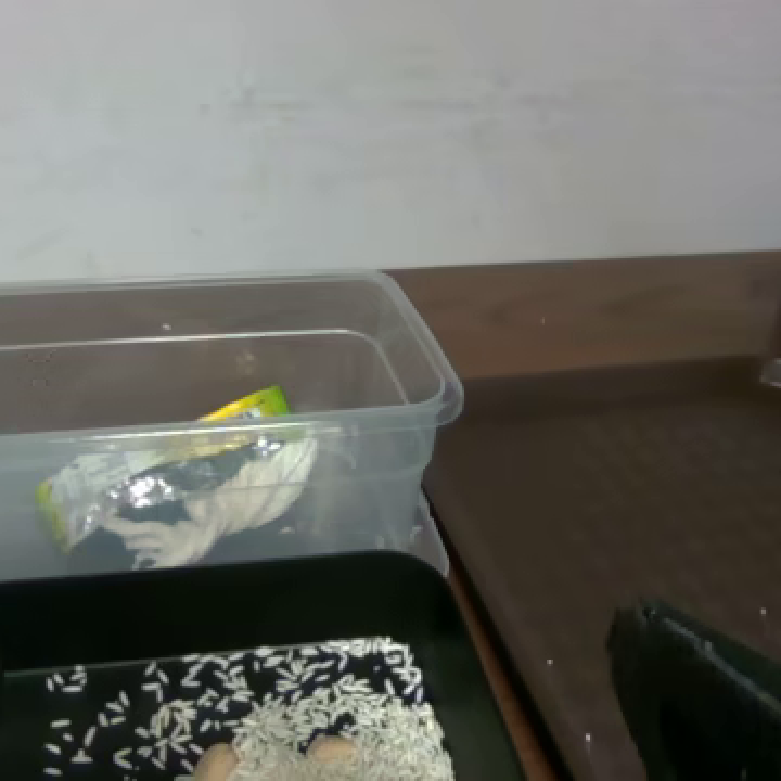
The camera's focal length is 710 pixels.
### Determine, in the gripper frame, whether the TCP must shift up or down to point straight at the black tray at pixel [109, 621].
down

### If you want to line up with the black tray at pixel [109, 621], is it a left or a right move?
left

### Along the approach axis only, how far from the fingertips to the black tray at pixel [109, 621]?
about 12.8 centimeters

